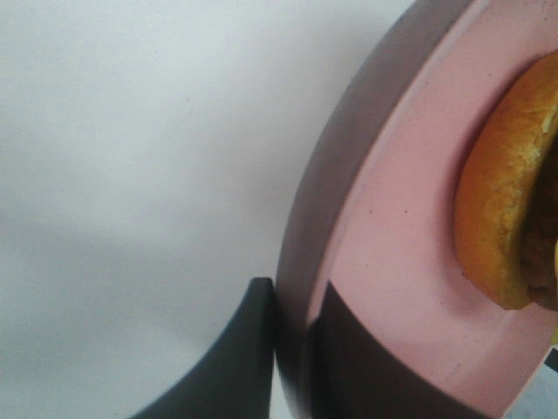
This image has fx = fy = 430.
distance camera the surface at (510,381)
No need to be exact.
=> 7 in
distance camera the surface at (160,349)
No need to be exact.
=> 9 in
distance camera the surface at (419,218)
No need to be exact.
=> 6 in
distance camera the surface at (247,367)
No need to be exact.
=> 3 in
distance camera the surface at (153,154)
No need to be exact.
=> 8 in
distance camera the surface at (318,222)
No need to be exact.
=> 3 in
